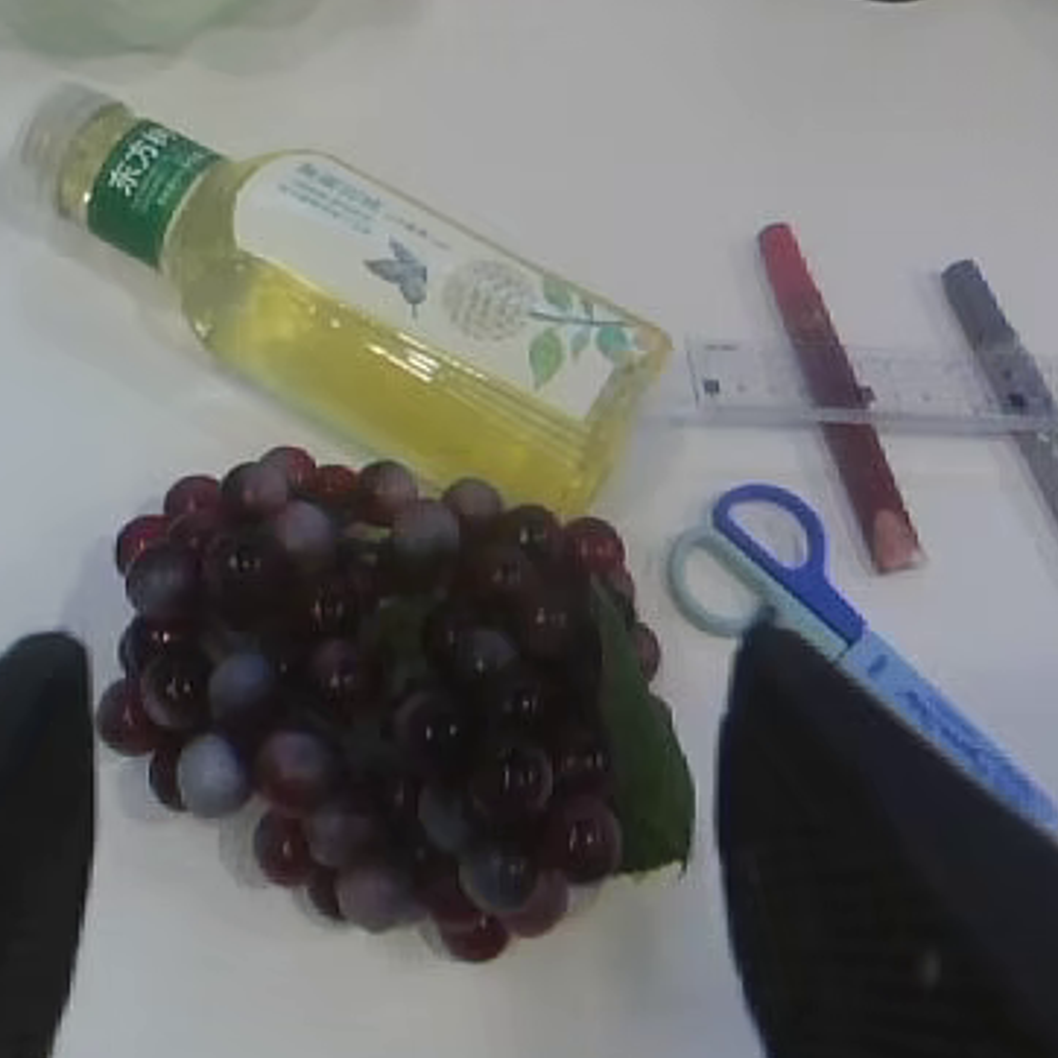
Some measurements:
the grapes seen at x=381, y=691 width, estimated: 6 inches
